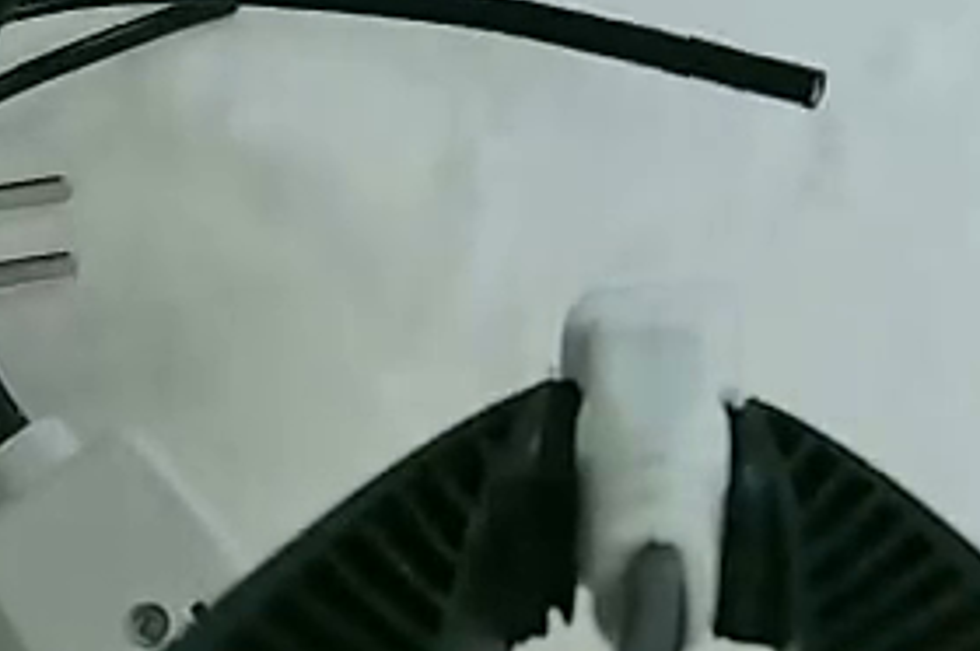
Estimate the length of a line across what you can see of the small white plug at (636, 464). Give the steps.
Actual span: about 1.2 cm
Edges: (577, 470), (731, 456)
Span in the image = sqrt((731 - 577)^2 + (470 - 456)^2) = 155 px
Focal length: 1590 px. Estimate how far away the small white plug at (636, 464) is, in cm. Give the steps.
Distance from the camera = focal length * actual span / span in the image = 1590 * 1.2 / 155 = 12.3 cm
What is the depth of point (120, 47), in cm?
25.4
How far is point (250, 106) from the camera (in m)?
0.253
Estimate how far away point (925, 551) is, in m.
0.113
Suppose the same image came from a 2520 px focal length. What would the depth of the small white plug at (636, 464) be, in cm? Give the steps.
Distance from the camera = focal length * actual span / span in the image = 2520 * 1.2 / 155 = 19.5 cm
